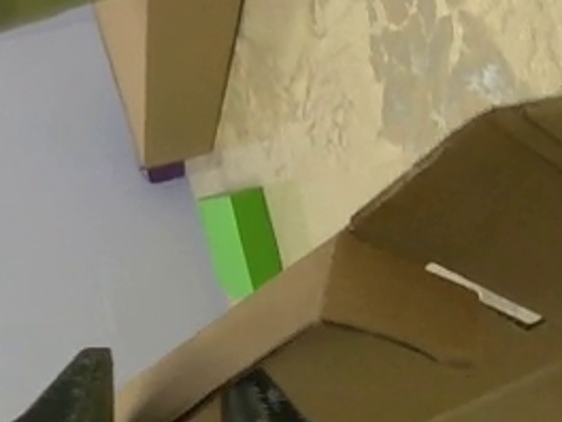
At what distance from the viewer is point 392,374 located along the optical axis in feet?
0.55

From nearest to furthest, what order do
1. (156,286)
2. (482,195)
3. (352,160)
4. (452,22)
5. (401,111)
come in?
(482,195), (452,22), (401,111), (352,160), (156,286)

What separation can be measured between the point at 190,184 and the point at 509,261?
0.73m

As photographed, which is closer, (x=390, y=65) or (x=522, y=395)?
(x=522, y=395)

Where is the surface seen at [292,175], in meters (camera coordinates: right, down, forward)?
(0.006, -0.021, 0.521)

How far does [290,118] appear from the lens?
0.49 m

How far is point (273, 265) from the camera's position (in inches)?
23.37

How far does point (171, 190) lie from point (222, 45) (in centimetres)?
36.5

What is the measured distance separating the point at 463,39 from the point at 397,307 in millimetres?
170

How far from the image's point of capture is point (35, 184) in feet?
2.89

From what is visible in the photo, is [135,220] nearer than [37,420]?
No

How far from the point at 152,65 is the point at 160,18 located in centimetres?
5.4

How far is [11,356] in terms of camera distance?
31.84 inches

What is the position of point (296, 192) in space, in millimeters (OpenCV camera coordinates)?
(9, -10, 519)

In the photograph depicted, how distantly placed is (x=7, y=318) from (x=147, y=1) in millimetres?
459

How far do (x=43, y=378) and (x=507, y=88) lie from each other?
2.116 ft

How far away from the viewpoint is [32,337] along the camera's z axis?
2.687 ft

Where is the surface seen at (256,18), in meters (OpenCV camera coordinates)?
(-0.016, -0.113, 0.506)

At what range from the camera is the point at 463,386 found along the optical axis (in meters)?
0.18

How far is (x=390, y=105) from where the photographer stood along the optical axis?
361mm

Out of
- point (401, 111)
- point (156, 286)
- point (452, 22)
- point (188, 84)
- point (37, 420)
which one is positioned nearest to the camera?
point (37, 420)

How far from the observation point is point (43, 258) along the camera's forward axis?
0.85 metres

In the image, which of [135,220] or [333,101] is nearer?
[333,101]
